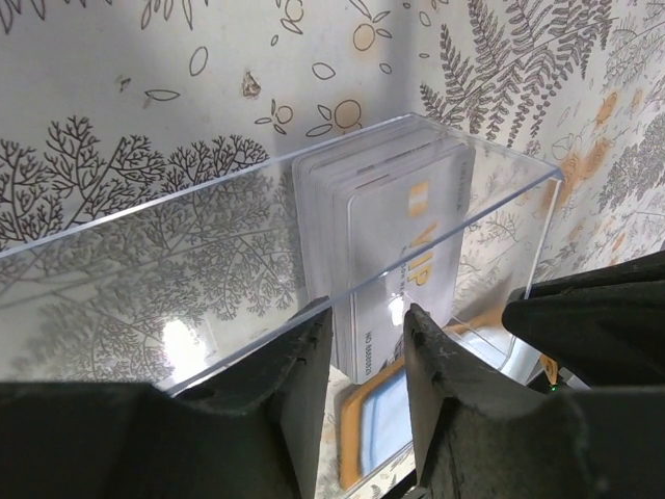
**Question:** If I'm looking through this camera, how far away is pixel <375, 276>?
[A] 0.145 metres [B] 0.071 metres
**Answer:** [A]

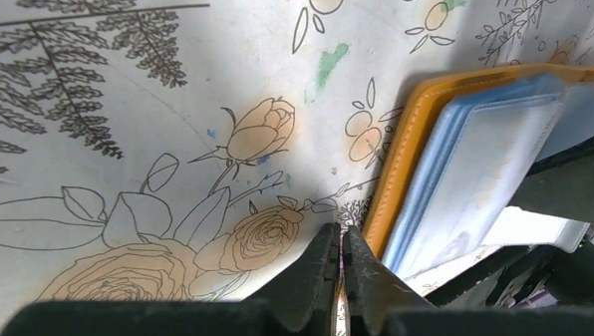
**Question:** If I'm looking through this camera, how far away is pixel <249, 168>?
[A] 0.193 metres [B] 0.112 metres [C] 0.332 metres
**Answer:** [B]

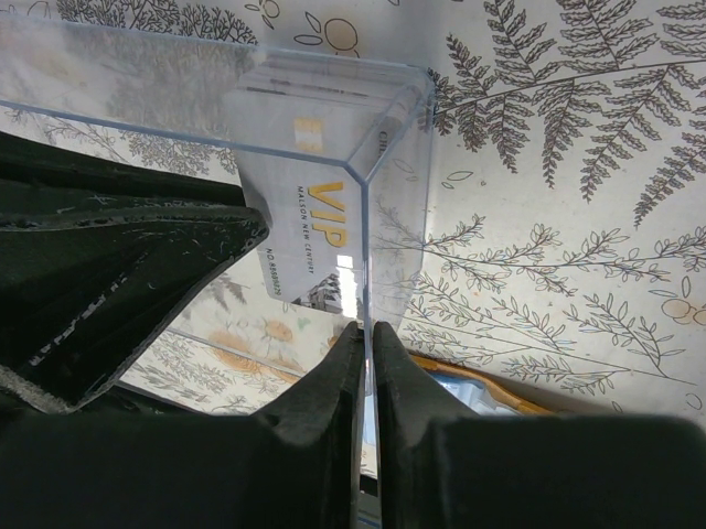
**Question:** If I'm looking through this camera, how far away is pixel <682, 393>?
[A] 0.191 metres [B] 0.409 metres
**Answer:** [A]

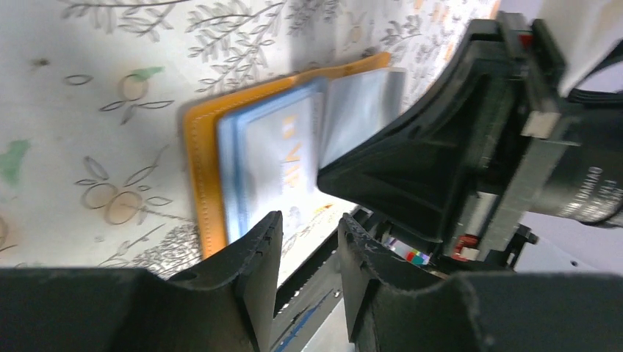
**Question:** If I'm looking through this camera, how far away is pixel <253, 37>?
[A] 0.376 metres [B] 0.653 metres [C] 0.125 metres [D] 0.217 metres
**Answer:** [C]

